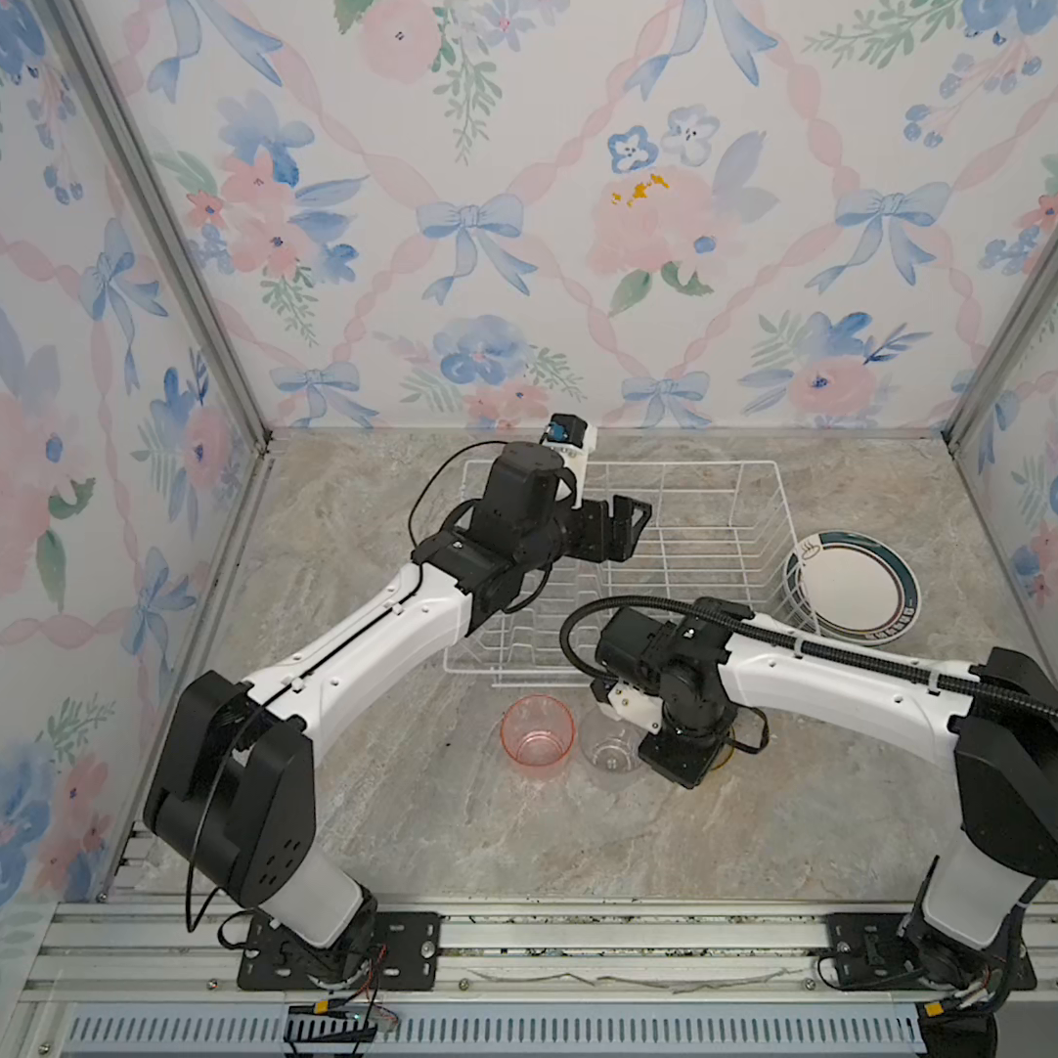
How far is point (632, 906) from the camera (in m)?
0.80
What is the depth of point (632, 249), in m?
1.01
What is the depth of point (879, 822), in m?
0.84
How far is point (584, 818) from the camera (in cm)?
84.4
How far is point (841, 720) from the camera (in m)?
0.54
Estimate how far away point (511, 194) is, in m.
0.95
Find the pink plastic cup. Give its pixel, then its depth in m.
(537, 729), 0.901 m
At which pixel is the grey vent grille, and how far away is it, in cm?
(90, 1030), 71.7 cm
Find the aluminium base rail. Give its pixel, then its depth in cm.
(498, 953), 76.7 cm
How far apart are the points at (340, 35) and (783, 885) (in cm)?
105.8
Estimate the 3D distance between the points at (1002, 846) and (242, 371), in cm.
113.7
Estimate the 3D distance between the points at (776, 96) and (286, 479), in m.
0.88
